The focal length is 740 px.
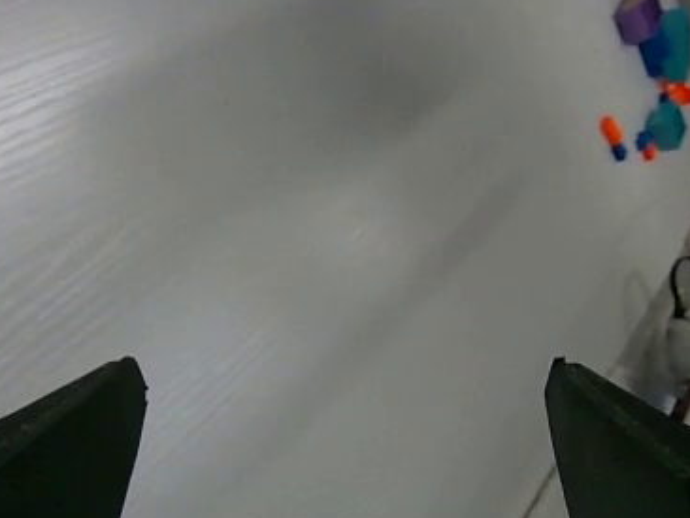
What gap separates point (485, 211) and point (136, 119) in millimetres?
240

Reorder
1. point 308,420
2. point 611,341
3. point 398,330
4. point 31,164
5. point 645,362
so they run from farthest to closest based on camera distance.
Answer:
point 645,362 → point 611,341 → point 398,330 → point 308,420 → point 31,164

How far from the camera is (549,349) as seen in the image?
505 mm

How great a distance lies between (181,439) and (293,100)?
16.0cm

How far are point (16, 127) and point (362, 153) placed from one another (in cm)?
17.4

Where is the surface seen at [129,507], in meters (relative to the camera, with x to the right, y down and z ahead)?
(-0.080, 0.093, 0.274)

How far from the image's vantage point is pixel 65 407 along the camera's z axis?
0.116 metres

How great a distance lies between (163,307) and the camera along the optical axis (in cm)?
29.0

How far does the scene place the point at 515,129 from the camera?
489mm

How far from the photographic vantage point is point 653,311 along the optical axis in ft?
2.093

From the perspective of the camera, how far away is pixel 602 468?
0.112m

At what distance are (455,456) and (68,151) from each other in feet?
0.884

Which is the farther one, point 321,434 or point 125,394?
point 321,434

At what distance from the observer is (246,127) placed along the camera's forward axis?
12.85 inches

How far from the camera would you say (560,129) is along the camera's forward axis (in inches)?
21.08

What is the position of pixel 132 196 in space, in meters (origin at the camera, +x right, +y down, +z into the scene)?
(-0.080, -0.023, 0.284)

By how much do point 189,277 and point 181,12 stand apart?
108 mm

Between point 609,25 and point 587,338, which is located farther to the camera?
point 609,25

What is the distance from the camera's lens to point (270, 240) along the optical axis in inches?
13.07

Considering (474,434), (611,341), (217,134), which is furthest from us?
(611,341)

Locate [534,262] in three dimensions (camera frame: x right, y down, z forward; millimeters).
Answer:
(129, 3, 497)

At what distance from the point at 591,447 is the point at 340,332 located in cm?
24.6
